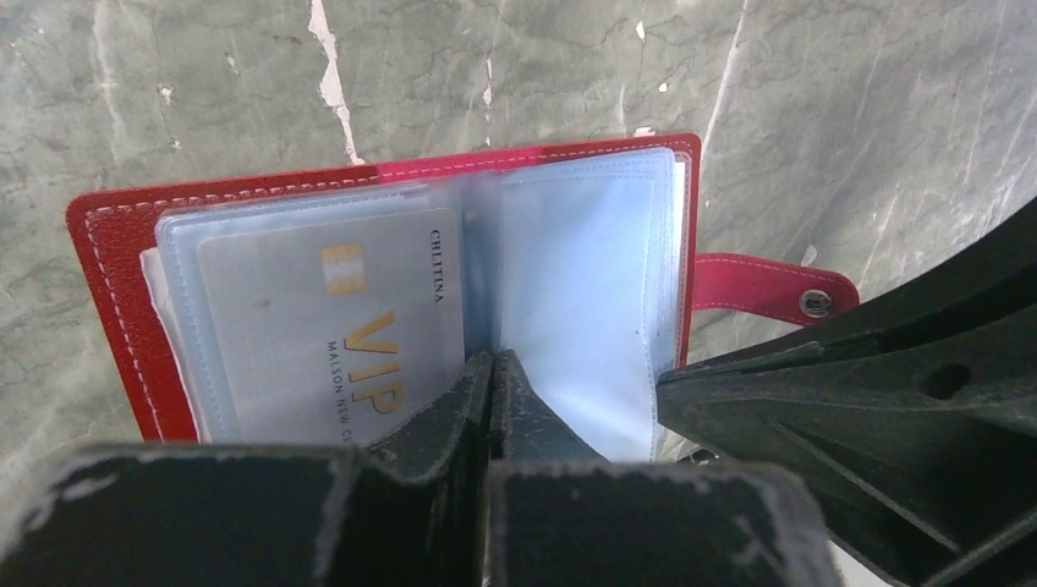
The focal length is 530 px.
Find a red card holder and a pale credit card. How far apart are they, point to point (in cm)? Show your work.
Red card holder: at (113, 217), depth ~ 10.0 cm
Pale credit card: at (333, 294), depth ~ 11.5 cm
Difference in the image plane ~ 4.0 cm
Depth difference = 11.5 - 10.0 = 1.5 cm
Distance = sqrt(difference in the image plane**2 + depth difference**2) = sqrt(4.0**2 + 1.5**2) = 4.3 cm
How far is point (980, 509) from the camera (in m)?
0.114
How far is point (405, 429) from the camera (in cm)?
9.0
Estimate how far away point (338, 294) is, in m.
0.115
